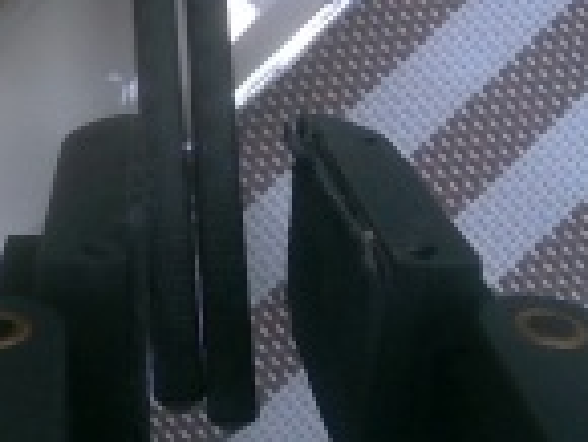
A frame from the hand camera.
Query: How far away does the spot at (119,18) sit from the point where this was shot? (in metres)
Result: 0.133
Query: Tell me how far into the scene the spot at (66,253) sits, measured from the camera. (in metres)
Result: 0.073
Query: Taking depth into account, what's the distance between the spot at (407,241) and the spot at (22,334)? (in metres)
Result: 0.034
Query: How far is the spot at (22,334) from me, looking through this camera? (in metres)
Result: 0.067
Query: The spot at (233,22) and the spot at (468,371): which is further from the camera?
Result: spot at (233,22)
